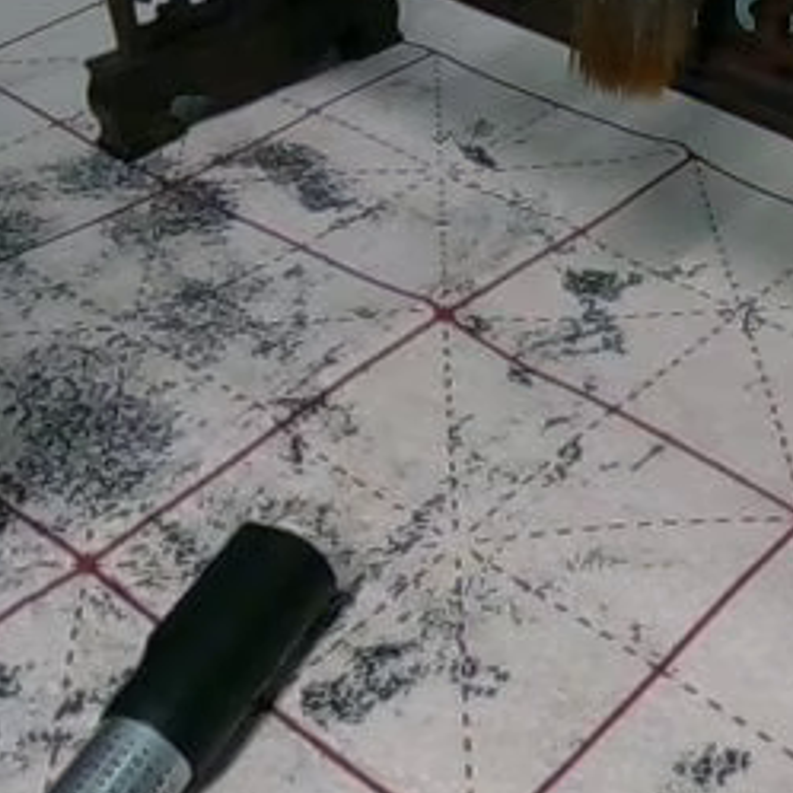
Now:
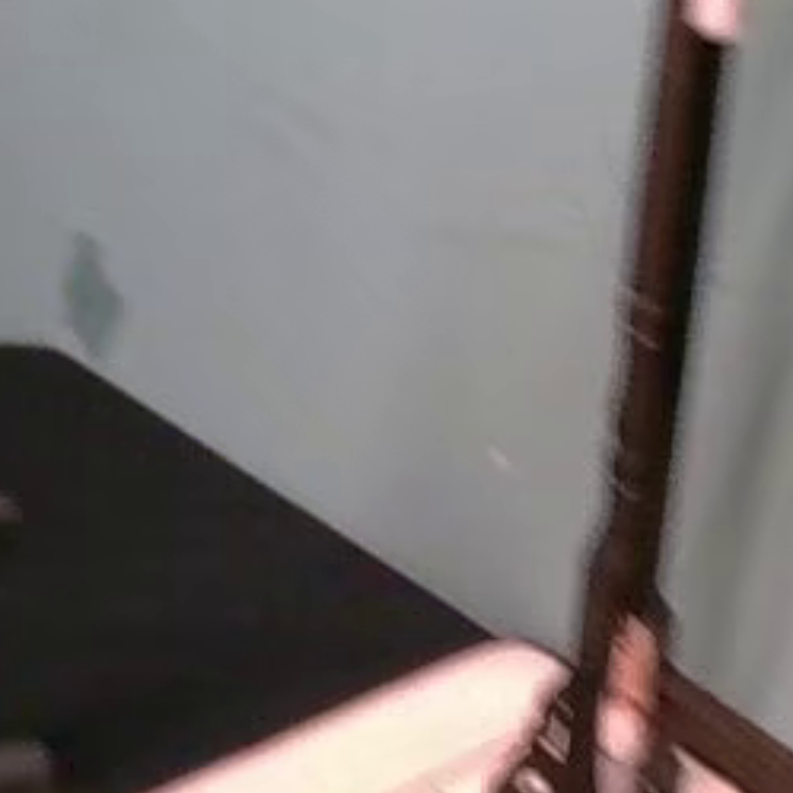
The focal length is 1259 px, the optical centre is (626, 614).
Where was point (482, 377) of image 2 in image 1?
out of view
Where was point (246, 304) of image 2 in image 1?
out of view
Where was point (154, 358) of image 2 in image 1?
out of view
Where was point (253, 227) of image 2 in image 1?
out of view
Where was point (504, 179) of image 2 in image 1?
out of view
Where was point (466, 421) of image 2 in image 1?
out of view
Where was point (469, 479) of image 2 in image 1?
out of view
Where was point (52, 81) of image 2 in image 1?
out of view
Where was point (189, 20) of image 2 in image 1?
out of view
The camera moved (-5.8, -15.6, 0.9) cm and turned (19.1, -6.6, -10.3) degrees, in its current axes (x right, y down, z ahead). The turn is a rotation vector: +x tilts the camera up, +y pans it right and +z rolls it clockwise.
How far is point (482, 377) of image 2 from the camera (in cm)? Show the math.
Same point in image 1: out of view, so can't triangulate
Depth: about 62.3 cm
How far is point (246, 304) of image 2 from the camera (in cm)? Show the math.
Same point in image 1: out of view, so can't triangulate
Depth: about 72.3 cm
